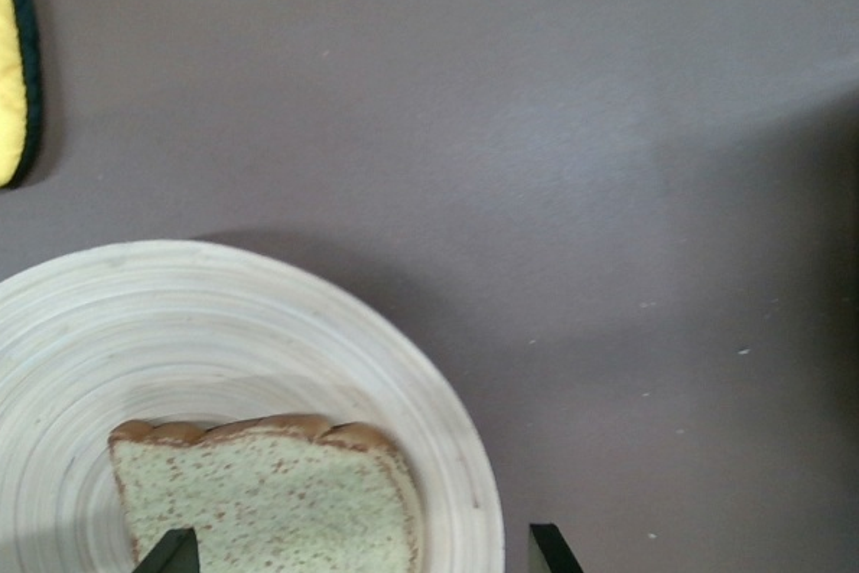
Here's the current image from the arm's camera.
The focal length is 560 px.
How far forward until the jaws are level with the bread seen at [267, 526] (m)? 0.103 m.
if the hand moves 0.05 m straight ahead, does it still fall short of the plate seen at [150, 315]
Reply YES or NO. YES.
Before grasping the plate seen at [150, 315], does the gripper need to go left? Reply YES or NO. YES.
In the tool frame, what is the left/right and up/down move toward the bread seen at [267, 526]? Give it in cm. 5.3 cm to the left and 4.6 cm down.
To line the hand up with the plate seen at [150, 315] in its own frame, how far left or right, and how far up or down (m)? 0.101 m to the left and 0.057 m up.
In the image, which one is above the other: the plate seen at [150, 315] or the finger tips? The plate seen at [150, 315].
